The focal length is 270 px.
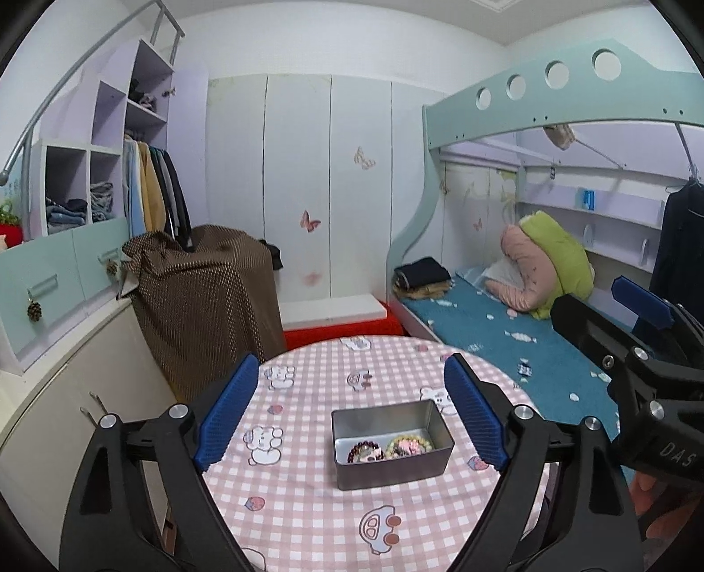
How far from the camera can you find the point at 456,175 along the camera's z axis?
1695 millimetres

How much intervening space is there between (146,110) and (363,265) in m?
1.59

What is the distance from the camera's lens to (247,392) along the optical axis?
10.5 cm

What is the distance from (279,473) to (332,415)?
0.384ft

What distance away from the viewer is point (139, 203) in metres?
0.84

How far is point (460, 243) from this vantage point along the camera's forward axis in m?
1.86

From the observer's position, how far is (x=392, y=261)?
5.779 feet

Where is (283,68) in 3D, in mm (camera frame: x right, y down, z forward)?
(-423, -1331, 1241)

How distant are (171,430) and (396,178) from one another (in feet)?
5.76

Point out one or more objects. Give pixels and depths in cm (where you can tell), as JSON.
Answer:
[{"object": "bunk bed", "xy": [484, 335], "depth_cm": 116.0}, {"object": "open grey metal tin", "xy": [390, 470], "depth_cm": 26.5}, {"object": "round table", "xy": [307, 499], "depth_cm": 26.0}, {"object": "pale bead bracelet", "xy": [410, 445]}, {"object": "dark red bead bracelet", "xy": [360, 453]}]

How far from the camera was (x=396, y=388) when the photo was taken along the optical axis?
47.6 centimetres

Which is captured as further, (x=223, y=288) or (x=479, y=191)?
(x=479, y=191)

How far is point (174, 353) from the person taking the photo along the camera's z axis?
0.89m

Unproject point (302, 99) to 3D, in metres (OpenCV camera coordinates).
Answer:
(-0.297, -1.112, 1.338)

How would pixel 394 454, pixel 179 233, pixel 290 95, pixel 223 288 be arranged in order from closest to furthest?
pixel 394 454 < pixel 223 288 < pixel 179 233 < pixel 290 95

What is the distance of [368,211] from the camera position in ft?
5.43

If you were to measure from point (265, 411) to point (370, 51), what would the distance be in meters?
1.99

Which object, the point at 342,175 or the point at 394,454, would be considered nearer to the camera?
the point at 394,454
